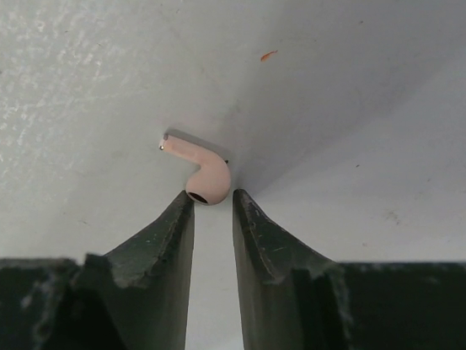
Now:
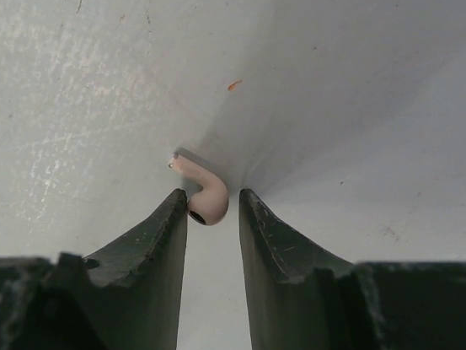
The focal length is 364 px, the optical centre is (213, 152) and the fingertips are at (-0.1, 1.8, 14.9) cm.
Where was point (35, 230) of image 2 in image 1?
[16, 204]
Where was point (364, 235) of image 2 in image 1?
[367, 219]
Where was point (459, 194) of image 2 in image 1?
[465, 182]
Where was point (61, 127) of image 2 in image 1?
[61, 89]
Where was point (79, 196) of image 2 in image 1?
[73, 168]
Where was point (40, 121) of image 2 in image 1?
[37, 80]
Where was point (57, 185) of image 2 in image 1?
[49, 155]
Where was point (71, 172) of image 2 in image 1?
[67, 141]
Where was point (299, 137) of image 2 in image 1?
[322, 117]
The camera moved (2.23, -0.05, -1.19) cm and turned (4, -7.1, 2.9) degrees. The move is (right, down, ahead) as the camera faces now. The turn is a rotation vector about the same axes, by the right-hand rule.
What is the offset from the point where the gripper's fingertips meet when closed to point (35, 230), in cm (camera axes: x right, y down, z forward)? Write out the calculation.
In image 1: (16, 204)
Lens distortion: small
Without the rotation = (16, 204) rotated by (-4, 7.1, -2.9) degrees = (72, 235)
Parallax in x = 72 - 35 = 37 px
Pixels from centre = 72 - 213 = -141 px
Depth = (focal length * move right - pixels from centre * move ahead) / parallax = (364 * 2.23 - (-141) * (-1.19)) / 37 = (811.72 - 167.79) / 37 = 643.93 / 37 = 17.4 cm
Right of the camera = (x - centre x) * depth / focal length = (35 - 213) * 17.4 / 364 = -8.5 cm
Down from the camera = (y - centre y) * depth / focal length = (230 - 152) * 17.4 / 364 = 3.7 cm
Offset = (right, down, depth) - fingertips = (-8.5, 3.7, 17.4) - (-0.1, 1.8, 14.9) = (-8.4, 1.9, 2.5) cm
If I closed now, would that point be between the fingertips? no
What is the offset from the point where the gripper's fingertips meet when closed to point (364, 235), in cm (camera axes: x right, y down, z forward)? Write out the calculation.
In image 1: (367, 219)
Lens distortion: small
Without the rotation = (367, 219) rotated by (-4, 7.1, -2.9) degrees = (431, 241)
Parallax in x = 431 - 364 = 67 px
Pixels from centre = 431 - 213 = 218 px
Depth = (focal length * move right - pixels from centre * move ahead) / parallax = (364 * 2.23 - 218 * (-1.19)) / 67 = (811.72 - (-259.42)) / 67 = 1071.14 / 67 = 16.0 cm
Right of the camera = (x - centre x) * depth / focal length = (364 - 213) * 16.0 / 364 = 6.6 cm
Down from the camera = (y - centre y) * depth / focal length = (235 - 152) * 16.0 / 364 = 3.6 cm
Offset = (right, down, depth) - fingertips = (6.6, 3.6, 16.0) - (-0.1, 1.8, 14.9) = (6.7, 1.8, 1.1) cm
If I closed now, would that point be between the fingertips? no
